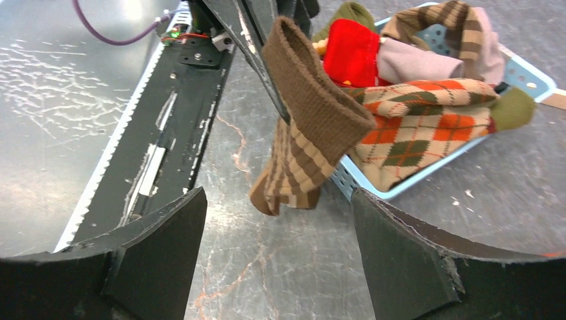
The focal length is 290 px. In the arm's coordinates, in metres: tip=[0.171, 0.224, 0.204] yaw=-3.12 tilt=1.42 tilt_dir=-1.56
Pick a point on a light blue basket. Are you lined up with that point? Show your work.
Light blue basket: pixel (525, 77)
Going straight down, the gripper lands at: (274, 266)
Gap right in the image ≈ 0.318 m
Gap up in the image ≈ 0.215 m
Image right, in the arm's axes = (cos(yaw), sin(yaw)) = (cos(-3.12), sin(-3.12)) = (-1.000, -0.022)
Image up, in the arm's axes = (-sin(yaw), cos(yaw)) = (0.022, -1.000)
Move = gap right * image right + gap up * image up = 0.318 * (-1.000, -0.022) + 0.215 * (0.022, -1.000) = (-0.313, -0.222) m
New position = tip + move = (0.171, 0.224) + (-0.313, -0.222) = (-0.142, 0.002) m
Length of the move = sqrt((-0.313)^2 + (-0.222)^2) = 0.384 m
Lined up (within 0.02 m)? 0.384 >= 0.02, so no
